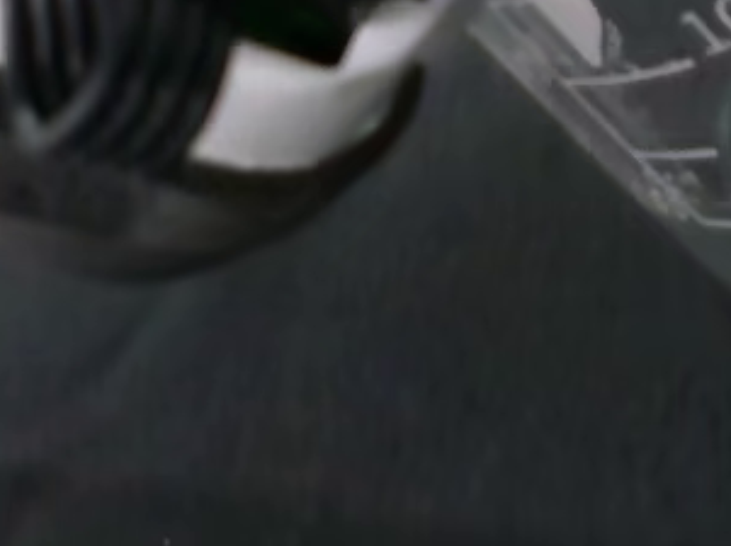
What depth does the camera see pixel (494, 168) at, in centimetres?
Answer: 17.5 centimetres or so.
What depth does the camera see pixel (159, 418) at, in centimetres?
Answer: 18.9 centimetres or so.
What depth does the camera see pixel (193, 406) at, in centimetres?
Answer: 18.6 centimetres or so.
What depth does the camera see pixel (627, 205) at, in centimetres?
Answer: 15.7 centimetres or so.
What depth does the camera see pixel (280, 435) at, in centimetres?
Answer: 17.2 centimetres or so.
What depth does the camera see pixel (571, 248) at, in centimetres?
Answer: 15.9 centimetres or so.
